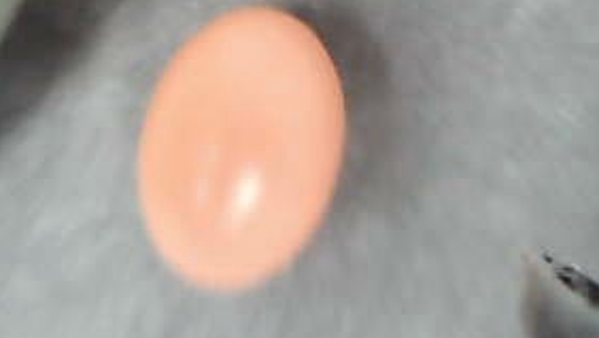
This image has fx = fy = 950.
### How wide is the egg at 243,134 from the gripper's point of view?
4.1 cm

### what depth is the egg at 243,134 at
19.2 cm

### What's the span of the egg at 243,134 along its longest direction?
6.0 cm

